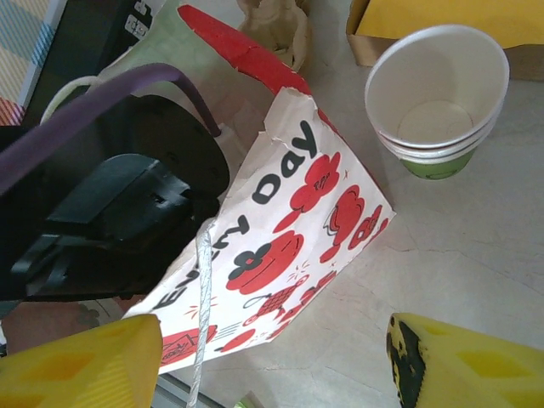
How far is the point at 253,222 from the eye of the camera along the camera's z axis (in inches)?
6.24

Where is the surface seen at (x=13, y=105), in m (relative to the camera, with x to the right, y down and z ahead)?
(-0.496, -0.193, 0.643)

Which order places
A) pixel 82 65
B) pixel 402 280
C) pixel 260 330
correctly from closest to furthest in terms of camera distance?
1. pixel 260 330
2. pixel 402 280
3. pixel 82 65

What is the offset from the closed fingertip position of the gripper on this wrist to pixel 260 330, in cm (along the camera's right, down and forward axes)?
(-0.8, 7.8, 20.9)

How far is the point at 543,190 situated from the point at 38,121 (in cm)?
75.8

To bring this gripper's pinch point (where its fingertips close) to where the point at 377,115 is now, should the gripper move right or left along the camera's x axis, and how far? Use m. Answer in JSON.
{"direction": "right", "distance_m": 0.079}

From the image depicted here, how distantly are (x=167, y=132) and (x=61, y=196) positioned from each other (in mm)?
50

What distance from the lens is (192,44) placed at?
21.2 cm

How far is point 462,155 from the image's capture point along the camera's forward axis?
0.836ft

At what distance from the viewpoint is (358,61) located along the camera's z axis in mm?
400

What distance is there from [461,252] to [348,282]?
0.115 m

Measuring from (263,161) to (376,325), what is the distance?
27.2cm

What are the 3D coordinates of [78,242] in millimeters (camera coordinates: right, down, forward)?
(-84, 17, 148)

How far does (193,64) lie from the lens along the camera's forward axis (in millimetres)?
223

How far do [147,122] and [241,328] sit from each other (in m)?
0.183

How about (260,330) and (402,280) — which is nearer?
(260,330)

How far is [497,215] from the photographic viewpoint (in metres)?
0.312

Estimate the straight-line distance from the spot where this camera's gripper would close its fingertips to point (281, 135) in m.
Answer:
0.081

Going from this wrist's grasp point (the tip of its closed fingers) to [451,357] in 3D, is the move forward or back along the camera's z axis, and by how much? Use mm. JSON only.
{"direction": "back", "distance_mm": 27}

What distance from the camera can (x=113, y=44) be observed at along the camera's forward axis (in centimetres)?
55.8

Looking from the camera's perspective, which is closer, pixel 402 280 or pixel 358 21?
pixel 402 280

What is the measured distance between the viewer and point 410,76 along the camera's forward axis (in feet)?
0.883

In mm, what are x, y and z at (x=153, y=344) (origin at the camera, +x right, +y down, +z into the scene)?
(-30, 37, 88)

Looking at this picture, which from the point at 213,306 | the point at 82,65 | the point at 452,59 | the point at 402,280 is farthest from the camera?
the point at 82,65

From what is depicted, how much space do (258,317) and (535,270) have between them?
246 mm

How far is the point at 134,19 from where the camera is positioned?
1.884ft

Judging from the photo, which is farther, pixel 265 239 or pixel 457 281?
pixel 457 281
